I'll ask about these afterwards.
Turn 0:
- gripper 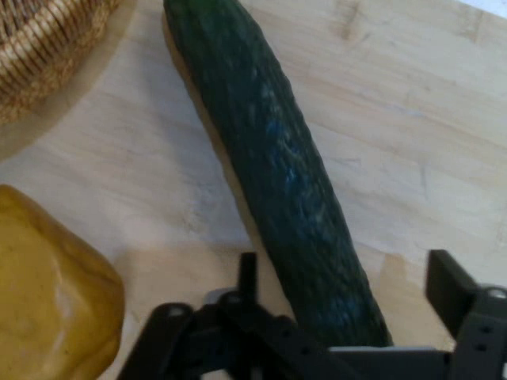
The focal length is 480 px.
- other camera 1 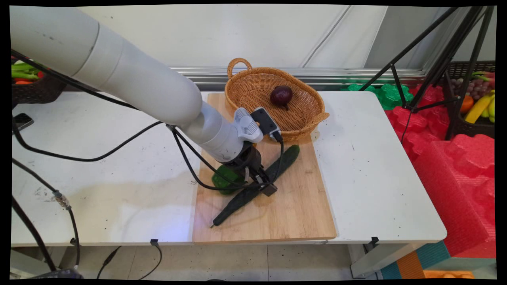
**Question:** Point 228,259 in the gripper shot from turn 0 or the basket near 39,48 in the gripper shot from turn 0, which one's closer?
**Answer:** Between the basket near 39,48 in the gripper shot from turn 0 and point 228,259 in the gripper shot from turn 0, the one more in the foreground is the basket near 39,48 in the gripper shot from turn 0.

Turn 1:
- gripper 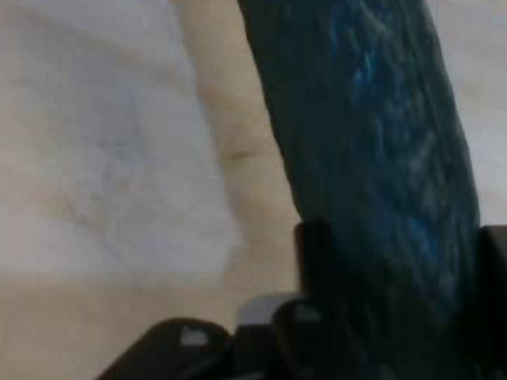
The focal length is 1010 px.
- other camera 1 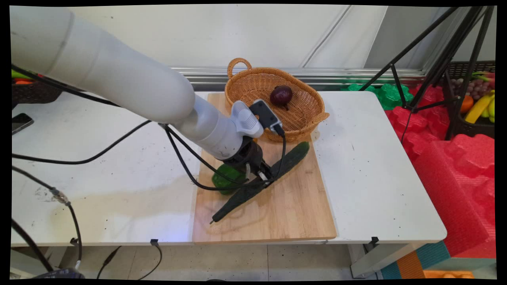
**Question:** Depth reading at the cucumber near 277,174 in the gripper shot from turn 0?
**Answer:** From where the picture was taken, the cucumber near 277,174 in the gripper shot from turn 0 is about 19.5cm away.

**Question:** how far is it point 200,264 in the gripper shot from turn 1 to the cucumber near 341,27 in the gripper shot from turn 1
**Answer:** The segment joining point 200,264 in the gripper shot from turn 1 and the cucumber near 341,27 in the gripper shot from turn 1 has a length of 10.7cm.

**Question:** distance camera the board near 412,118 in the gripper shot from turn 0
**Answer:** The distance between the lens and the board near 412,118 in the gripper shot from turn 0 is 24.0cm.

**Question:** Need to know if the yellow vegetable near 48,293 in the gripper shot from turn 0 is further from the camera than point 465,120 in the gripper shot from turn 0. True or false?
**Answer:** false

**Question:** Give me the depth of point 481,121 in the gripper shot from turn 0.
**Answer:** The camera is separated from point 481,121 in the gripper shot from turn 0 by 24.1cm.

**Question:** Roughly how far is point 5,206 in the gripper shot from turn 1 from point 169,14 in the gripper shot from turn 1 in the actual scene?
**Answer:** The distance from point 5,206 in the gripper shot from turn 1 to point 169,14 in the gripper shot from turn 1 is 6.7cm.

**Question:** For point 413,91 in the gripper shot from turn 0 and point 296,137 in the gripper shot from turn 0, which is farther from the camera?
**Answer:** In terms of distance to the camera, between point 413,91 in the gripper shot from turn 0 and point 296,137 in the gripper shot from turn 0 the larger belongs to point 413,91 in the gripper shot from turn 0.

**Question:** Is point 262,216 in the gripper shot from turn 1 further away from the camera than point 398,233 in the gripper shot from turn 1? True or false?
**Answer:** true

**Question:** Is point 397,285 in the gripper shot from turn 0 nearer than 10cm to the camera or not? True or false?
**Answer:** false

